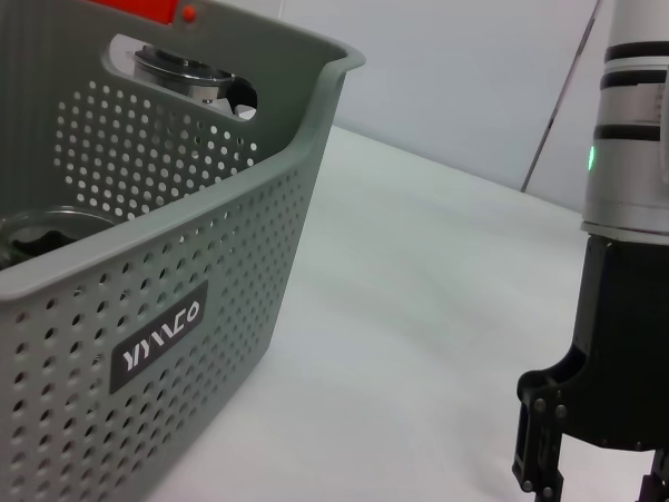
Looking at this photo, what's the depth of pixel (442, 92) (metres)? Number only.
0.870

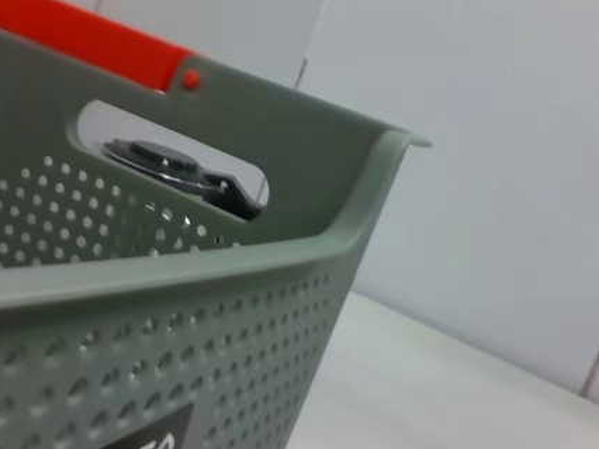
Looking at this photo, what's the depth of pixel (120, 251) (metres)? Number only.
0.406

